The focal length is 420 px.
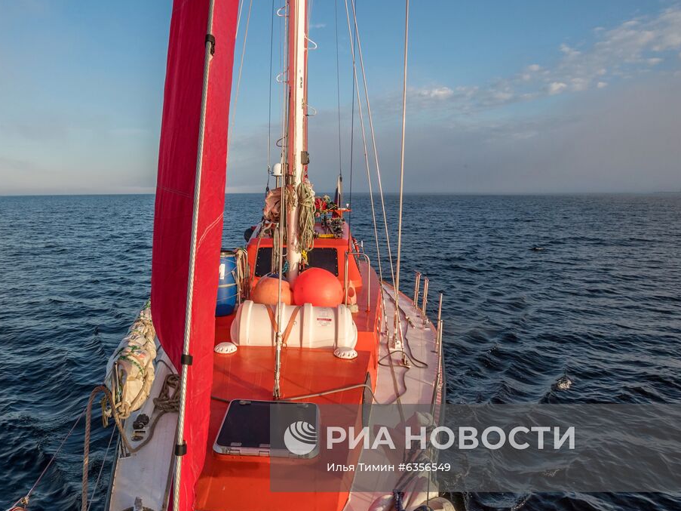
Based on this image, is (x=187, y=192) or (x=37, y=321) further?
(x=37, y=321)

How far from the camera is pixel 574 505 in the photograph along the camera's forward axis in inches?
334

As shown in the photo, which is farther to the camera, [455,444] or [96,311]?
[96,311]

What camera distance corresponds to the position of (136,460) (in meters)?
5.60

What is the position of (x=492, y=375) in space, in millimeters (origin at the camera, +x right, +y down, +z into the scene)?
(4150, 3403, 13264)

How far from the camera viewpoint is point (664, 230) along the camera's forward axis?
57226mm

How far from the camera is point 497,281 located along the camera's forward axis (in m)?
25.6

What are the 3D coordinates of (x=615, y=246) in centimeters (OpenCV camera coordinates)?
(2353, -98, 4212)

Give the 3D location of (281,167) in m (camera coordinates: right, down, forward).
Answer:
(-1.18, -1.69, 7.88)

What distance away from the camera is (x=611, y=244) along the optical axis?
43.2 meters

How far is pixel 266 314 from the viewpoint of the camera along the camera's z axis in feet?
23.4

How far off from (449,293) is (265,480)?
1832 cm

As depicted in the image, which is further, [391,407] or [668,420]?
[668,420]

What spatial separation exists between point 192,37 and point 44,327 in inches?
678

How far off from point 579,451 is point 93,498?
969 cm

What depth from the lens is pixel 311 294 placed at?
26.0ft

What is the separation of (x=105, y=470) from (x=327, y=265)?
621 cm

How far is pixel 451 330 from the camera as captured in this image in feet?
54.8

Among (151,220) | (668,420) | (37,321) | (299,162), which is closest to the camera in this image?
(299,162)

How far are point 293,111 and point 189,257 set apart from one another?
5954 millimetres

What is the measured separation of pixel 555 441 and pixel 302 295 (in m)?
6.72

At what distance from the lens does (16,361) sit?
1216cm

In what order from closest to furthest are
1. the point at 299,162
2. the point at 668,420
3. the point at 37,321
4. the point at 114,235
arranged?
the point at 299,162
the point at 668,420
the point at 37,321
the point at 114,235
